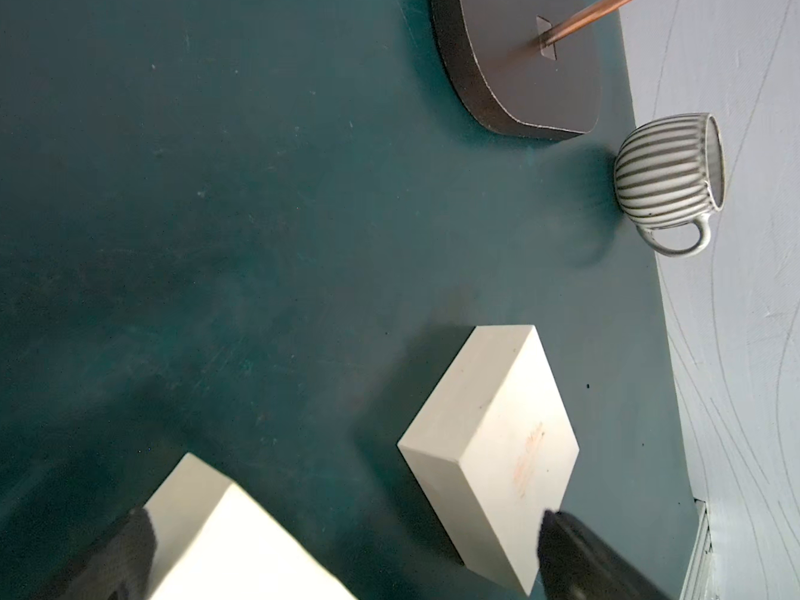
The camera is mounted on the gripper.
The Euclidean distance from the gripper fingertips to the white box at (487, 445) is 10.3 centimeters.
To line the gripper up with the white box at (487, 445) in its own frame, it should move 6.1 centimeters to the right and 4.2 centimeters down.
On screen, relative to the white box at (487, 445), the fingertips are lower.
